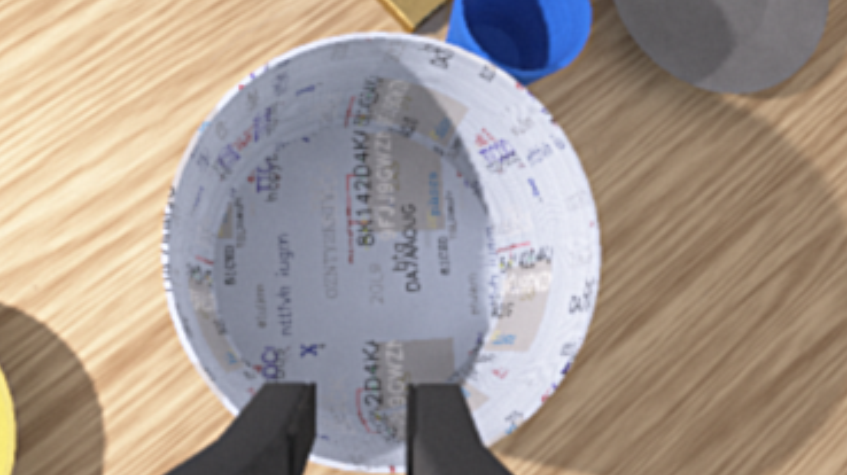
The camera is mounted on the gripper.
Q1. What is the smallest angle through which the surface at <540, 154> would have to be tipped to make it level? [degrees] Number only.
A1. 87

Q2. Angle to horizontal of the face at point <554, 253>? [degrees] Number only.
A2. 86

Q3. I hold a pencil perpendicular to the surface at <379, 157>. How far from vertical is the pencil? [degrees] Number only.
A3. 0

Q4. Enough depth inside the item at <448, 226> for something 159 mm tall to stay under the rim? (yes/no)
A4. no

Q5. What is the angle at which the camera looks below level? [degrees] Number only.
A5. 77

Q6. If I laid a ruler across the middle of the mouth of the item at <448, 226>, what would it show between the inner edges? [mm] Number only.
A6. 170

